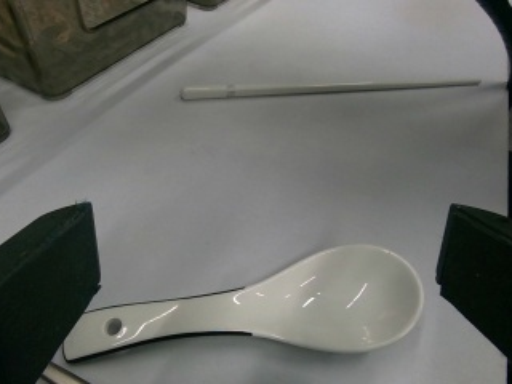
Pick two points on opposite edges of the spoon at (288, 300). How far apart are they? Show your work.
Physical size: about 11.6 cm
Edge pixels: (114, 306), (423, 296)
Size in the image = sqrt((423 - 114)^2 + (306 - 296)^2) = 309 px
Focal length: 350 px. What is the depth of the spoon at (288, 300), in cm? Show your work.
Depth = focal length * physical size / size in the image = 350 * 11.6 / 309 = 13.1 cm
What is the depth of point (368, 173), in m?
0.21
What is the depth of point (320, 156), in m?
0.21
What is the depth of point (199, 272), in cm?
15.4
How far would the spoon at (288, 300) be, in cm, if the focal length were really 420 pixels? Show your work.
Depth = focal length * physical size / size in the image = 420 * 11.6 / 309 = 15.8 cm
